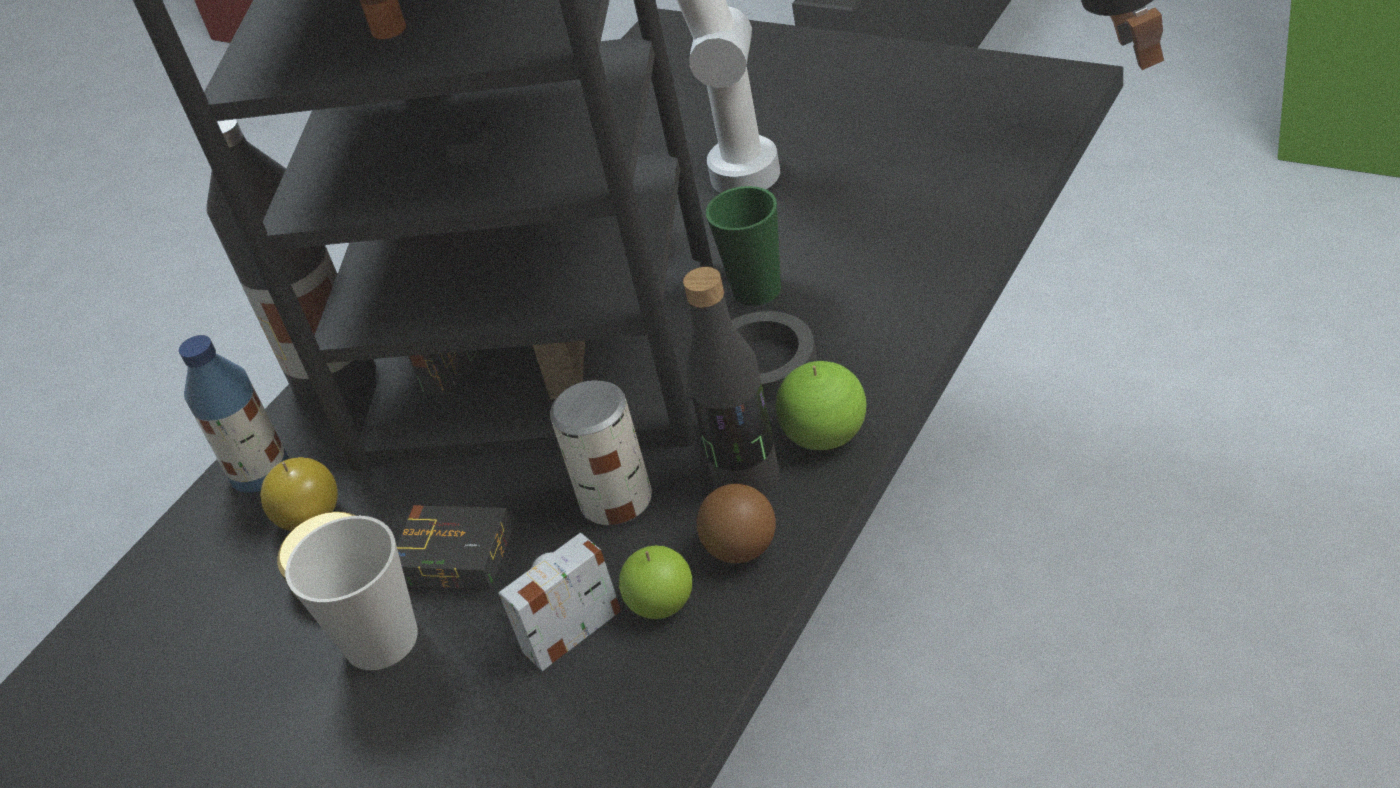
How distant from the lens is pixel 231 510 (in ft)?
4.940

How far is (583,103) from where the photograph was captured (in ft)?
4.589

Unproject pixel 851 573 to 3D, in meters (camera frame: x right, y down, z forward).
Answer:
(0.213, 0.252, 2.218)

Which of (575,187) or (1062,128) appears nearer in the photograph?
(575,187)

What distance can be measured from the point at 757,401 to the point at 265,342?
68.13 inches

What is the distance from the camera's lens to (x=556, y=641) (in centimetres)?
129.2

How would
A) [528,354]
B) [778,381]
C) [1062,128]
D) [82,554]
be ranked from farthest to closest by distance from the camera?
[82,554] > [1062,128] > [528,354] > [778,381]

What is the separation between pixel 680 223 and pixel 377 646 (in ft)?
2.027

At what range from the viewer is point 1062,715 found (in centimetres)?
199.0

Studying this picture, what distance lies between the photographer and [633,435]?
53.62 inches

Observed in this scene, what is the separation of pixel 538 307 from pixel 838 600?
3.019 feet

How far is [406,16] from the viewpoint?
1296 millimetres

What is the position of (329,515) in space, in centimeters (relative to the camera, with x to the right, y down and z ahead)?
(-33.4, 11.0, 142.6)

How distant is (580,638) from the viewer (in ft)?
4.299

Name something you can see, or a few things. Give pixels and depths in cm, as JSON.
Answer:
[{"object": "bottle", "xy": [230, 415], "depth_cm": 145.5}, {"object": "box", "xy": [560, 601], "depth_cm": 127.3}]

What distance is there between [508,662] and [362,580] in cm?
15.0

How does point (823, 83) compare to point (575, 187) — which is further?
point (823, 83)

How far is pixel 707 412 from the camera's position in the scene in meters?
1.329
